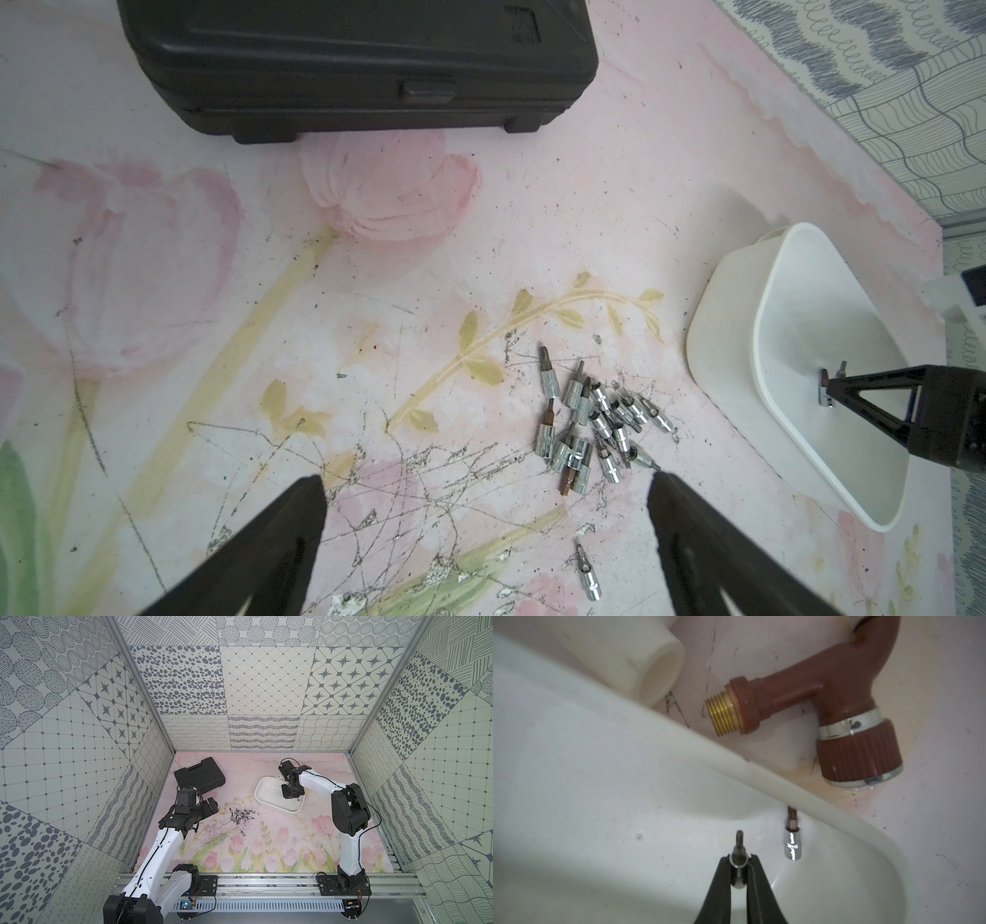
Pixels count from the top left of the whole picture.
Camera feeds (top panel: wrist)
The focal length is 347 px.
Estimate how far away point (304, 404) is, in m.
0.186
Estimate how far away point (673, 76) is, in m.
0.341
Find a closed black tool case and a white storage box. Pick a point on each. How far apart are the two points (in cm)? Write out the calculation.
Closed black tool case: pixel (358, 65), depth ~ 15.6 cm
White storage box: pixel (800, 320), depth ~ 36.2 cm
Difference across the image ~ 40.5 cm
Depth difference = 36.2 - 15.6 = 20.6 cm
Distance = sqrt(difference across the image**2 + depth difference**2) = sqrt(40.5**2 + 20.6**2) = 45.4 cm
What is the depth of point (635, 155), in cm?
30.8
